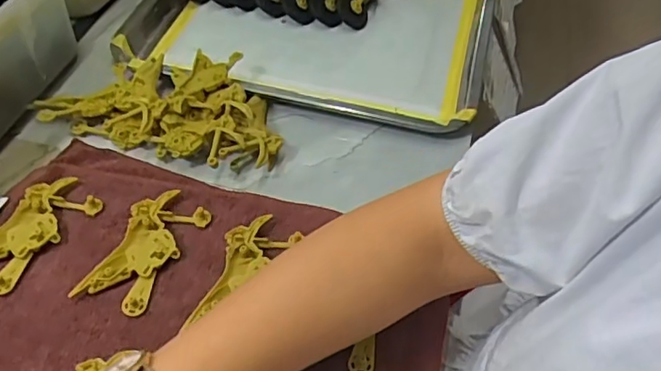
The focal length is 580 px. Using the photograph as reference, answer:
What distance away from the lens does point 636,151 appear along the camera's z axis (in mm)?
240

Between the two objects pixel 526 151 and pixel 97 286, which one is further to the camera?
pixel 97 286

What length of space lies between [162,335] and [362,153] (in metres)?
0.229

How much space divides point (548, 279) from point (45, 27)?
47.6cm

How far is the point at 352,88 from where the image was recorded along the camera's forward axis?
54.8 centimetres

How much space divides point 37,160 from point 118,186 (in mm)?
83

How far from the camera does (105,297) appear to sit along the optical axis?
0.387 metres

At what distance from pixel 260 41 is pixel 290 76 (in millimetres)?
59

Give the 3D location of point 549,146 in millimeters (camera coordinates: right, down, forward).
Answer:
(102, -18, 274)

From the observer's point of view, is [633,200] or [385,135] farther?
[385,135]

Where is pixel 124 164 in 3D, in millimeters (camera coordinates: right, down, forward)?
(-169, -17, 469)

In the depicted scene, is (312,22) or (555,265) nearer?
(555,265)

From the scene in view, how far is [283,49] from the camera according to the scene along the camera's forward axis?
586mm

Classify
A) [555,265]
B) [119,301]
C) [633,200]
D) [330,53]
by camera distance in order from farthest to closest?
[330,53]
[119,301]
[555,265]
[633,200]

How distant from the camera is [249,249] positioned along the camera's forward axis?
0.410 metres

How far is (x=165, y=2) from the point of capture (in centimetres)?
60.8

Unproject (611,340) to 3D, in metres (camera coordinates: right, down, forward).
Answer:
(0.110, 0.061, 0.224)

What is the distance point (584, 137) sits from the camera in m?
0.263

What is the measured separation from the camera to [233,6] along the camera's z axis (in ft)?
2.020

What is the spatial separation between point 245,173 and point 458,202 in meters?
0.226

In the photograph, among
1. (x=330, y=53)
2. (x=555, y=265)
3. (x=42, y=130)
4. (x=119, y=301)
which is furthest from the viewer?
(x=330, y=53)

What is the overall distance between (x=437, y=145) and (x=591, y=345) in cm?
29.5

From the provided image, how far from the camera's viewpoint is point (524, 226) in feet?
0.918
